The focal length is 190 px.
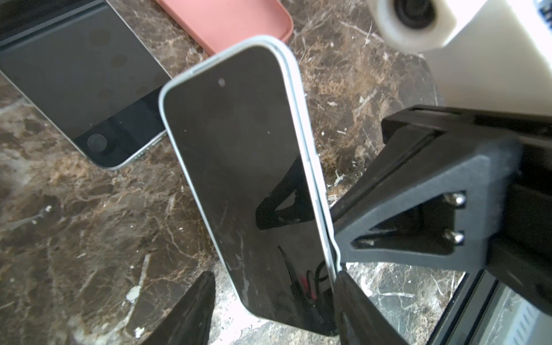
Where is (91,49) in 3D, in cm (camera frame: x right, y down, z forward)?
(-11.5, -7.3, 12.2)

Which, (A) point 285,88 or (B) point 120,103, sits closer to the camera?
(A) point 285,88

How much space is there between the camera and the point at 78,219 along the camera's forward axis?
120 millimetres

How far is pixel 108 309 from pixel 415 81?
335 millimetres

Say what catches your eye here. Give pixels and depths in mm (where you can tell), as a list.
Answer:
- dark-screened phone (247, 179)
- empty pink case (236, 20): 158 mm
- bare dark phone (80, 80): 119 mm

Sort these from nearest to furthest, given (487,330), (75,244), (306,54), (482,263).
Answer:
(482,263), (75,244), (306,54), (487,330)

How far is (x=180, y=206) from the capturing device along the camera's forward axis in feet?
0.451

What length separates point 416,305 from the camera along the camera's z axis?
0.646ft

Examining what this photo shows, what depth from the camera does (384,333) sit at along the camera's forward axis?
0.061 meters

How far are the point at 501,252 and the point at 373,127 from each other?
0.133 metres

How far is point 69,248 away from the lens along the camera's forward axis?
0.117 metres

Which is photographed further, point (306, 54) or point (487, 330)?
point (487, 330)

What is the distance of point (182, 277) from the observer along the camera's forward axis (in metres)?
0.134

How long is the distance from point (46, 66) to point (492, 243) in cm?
25.3

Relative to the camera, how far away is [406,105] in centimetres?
21.4

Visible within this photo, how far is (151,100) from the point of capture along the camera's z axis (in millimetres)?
130

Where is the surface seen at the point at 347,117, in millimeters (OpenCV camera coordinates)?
(71, -50, 188)
